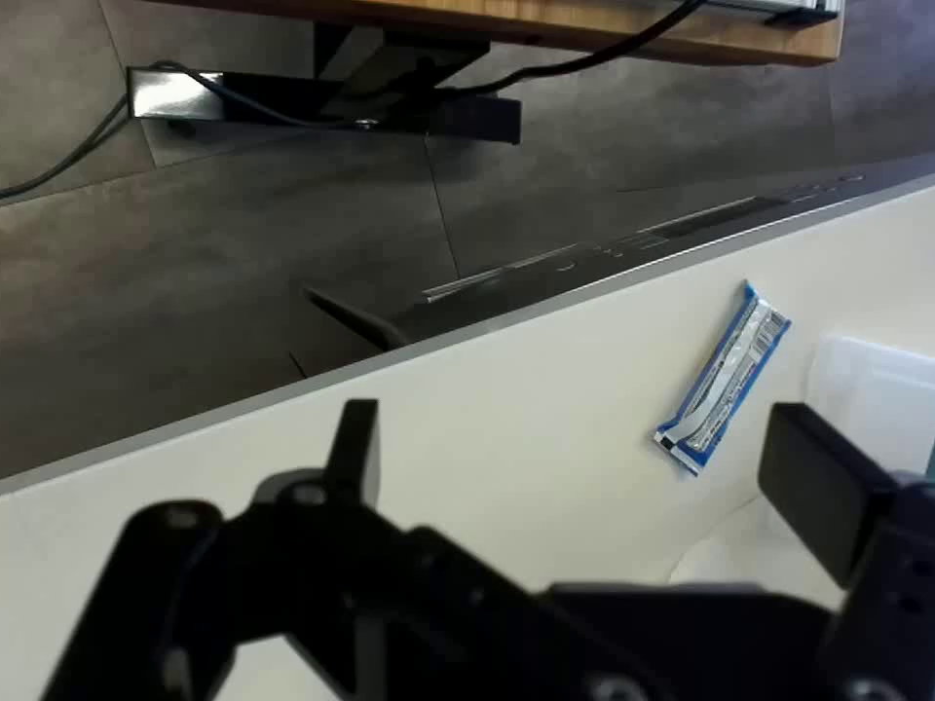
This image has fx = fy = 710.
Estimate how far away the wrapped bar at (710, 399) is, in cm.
50.3
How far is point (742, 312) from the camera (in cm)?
50.7
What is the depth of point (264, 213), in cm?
126.4
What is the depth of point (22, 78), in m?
1.121
